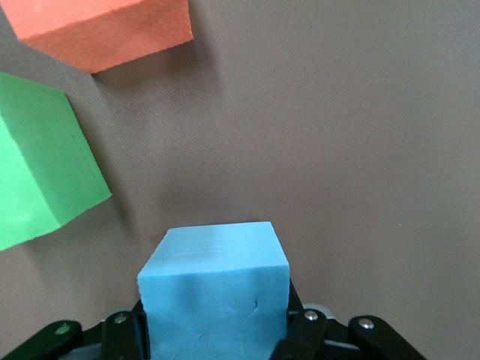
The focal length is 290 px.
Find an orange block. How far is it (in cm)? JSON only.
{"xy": [95, 35], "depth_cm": 11.3}
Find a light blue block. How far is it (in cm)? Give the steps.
Location: (214, 283)
Edge pixels: (139, 291), (288, 291)
Size in pixels = 288 - 139 = 149 px
Physical size ~ 6.0 cm
Distance = focal length * physical size / size in pixels = 290 * 6.0 / 149 = 11.7 cm
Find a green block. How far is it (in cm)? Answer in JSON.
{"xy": [52, 180], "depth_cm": 11.4}
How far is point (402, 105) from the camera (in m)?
0.174
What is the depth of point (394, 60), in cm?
16.9
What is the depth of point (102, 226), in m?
0.167
